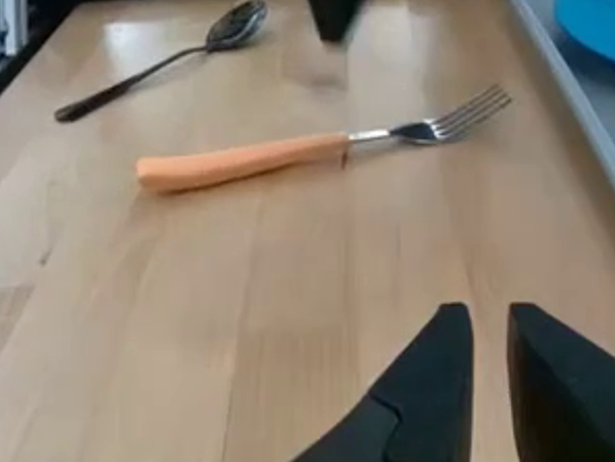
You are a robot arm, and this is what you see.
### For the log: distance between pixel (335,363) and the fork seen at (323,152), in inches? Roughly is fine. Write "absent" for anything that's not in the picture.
6 in

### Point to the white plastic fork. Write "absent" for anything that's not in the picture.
absent

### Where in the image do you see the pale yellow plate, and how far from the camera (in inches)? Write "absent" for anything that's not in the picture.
absent

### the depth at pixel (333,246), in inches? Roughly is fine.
12 in

